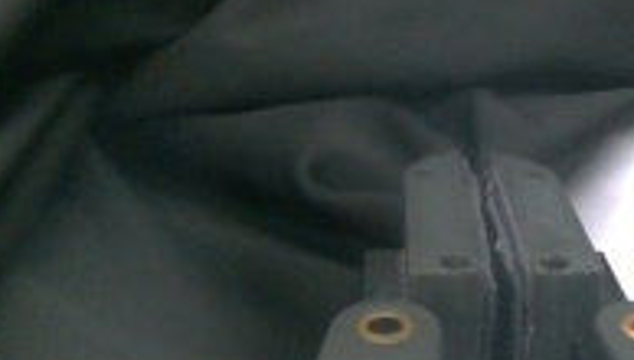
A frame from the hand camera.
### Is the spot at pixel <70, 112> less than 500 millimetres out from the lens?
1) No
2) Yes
2

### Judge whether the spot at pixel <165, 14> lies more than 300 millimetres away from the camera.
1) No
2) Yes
1

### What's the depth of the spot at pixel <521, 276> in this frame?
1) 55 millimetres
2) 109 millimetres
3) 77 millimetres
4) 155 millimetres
3

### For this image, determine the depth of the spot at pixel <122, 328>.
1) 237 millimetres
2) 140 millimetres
2

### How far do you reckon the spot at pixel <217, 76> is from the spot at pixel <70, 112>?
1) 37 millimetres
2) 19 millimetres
1

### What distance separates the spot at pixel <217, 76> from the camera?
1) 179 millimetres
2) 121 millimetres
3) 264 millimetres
1

